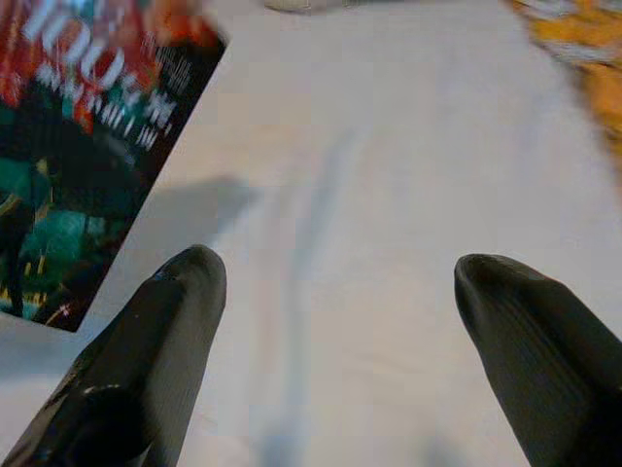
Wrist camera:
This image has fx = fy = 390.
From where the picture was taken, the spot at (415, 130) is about forty-three centimetres away.
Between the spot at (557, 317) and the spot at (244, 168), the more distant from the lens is the spot at (244, 168).
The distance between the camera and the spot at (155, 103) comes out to twenty-one centimetres.
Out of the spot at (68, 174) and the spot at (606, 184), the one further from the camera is the spot at (606, 184).
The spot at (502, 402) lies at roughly eight centimetres from the camera.
